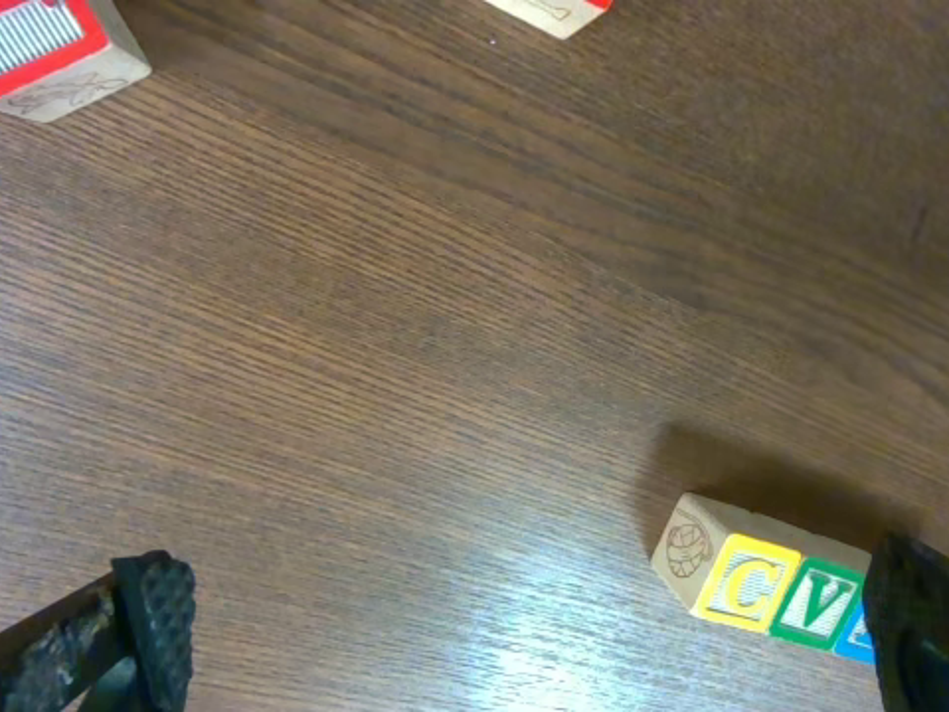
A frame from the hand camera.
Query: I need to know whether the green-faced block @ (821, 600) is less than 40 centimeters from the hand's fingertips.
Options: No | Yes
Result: Yes
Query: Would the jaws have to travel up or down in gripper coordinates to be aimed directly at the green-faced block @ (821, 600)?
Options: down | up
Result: down
